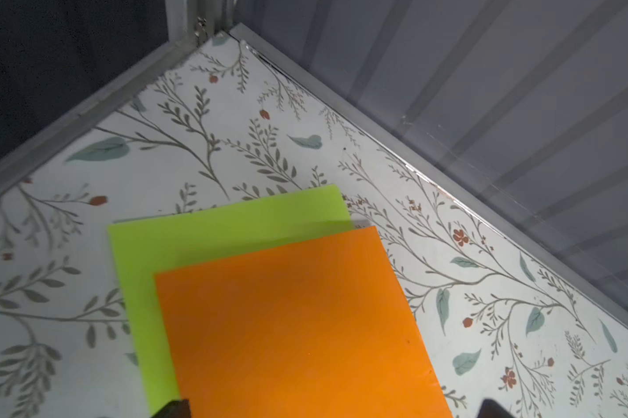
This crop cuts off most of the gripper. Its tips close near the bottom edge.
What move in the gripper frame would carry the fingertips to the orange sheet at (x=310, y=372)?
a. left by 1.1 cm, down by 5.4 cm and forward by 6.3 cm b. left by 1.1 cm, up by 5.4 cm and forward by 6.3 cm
a. left by 1.1 cm, down by 5.4 cm and forward by 6.3 cm
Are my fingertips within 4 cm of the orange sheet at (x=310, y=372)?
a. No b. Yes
a. No
